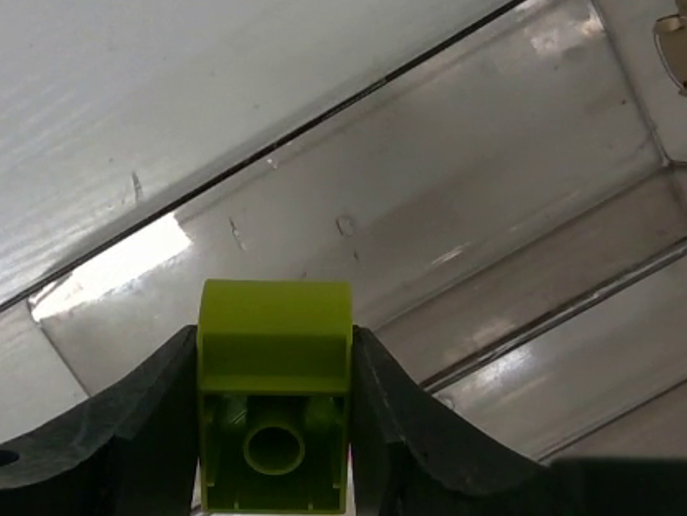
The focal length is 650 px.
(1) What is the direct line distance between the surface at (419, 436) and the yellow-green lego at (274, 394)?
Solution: 50 millimetres.
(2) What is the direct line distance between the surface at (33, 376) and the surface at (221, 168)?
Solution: 102 millimetres.
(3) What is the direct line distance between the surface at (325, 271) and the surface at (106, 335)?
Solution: 82 millimetres.
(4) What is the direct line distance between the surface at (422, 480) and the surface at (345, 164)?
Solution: 165 millimetres.
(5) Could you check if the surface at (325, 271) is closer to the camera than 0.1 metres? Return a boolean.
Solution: False
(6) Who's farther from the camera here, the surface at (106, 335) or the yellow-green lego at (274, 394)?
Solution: The surface at (106, 335).
